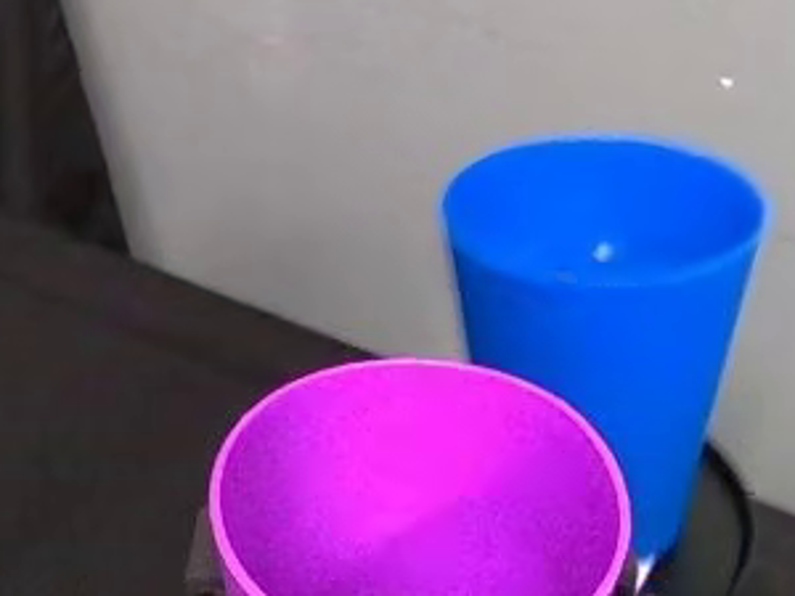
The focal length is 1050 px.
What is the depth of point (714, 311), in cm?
18.7
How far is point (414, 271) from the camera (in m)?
0.831
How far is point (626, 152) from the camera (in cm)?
23.4
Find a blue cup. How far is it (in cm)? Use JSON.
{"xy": [605, 250], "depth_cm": 24.1}
